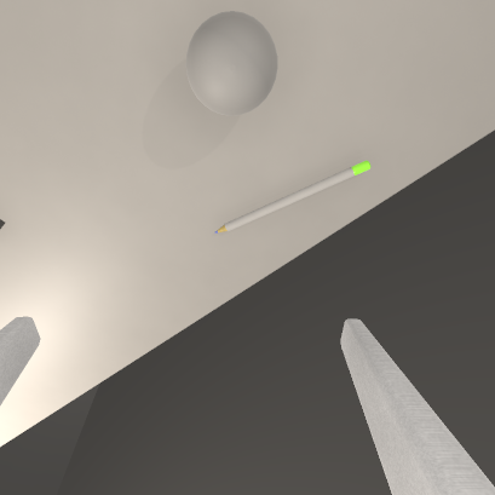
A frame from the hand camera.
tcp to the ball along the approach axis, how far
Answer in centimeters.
10.2 centimeters
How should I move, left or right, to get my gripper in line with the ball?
right
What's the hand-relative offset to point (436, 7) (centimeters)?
right: 14.0 centimeters, up: 11.5 centimeters and forward: 15.8 centimeters
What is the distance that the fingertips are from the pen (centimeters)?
16.5 centimeters
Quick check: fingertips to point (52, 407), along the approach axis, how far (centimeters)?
15.6 centimeters
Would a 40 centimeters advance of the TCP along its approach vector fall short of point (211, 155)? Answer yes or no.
no
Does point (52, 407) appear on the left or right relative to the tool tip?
left
